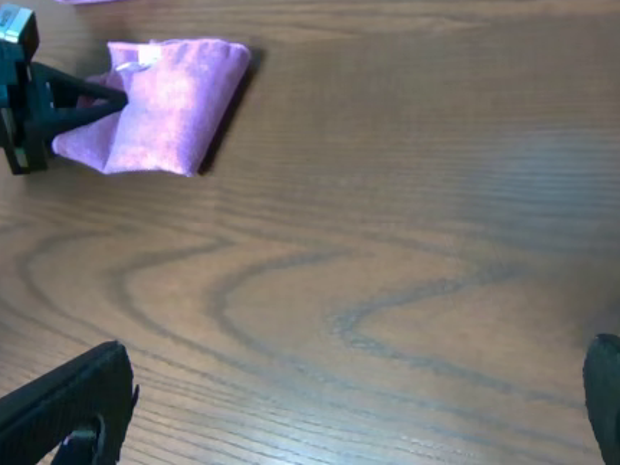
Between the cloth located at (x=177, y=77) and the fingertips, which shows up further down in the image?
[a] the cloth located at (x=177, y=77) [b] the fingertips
[b] the fingertips
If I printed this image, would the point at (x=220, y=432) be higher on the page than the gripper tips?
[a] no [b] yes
[a] no
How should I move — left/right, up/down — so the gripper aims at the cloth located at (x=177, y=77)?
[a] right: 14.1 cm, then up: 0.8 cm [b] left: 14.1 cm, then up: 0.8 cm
[b] left: 14.1 cm, then up: 0.8 cm
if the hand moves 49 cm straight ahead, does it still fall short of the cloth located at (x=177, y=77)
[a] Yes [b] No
[b] No
